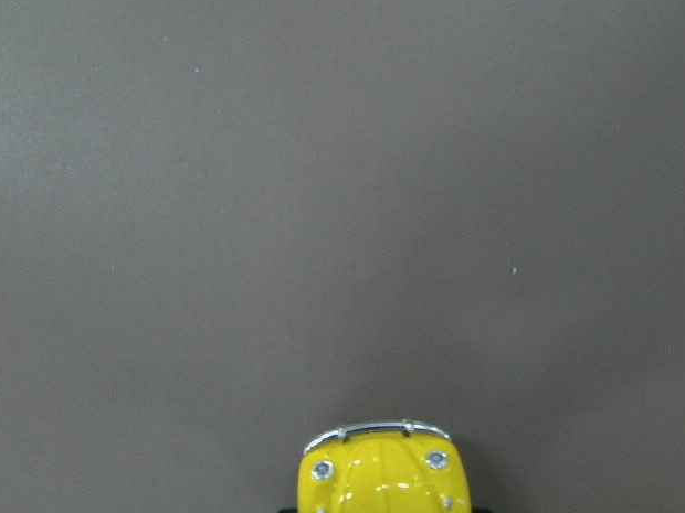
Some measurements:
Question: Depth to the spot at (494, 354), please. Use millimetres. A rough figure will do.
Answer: ~174 millimeters

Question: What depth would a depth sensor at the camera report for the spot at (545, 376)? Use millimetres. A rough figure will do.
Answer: ~173 millimeters

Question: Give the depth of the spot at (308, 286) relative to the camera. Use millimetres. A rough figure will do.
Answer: ~179 millimeters

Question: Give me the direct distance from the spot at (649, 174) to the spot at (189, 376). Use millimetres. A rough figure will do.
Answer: ~175 millimeters

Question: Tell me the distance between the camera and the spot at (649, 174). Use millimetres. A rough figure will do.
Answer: ~179 millimeters

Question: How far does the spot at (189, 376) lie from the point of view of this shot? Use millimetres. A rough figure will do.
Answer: ~177 millimeters

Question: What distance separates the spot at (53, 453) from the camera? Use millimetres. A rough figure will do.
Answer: ~175 millimeters

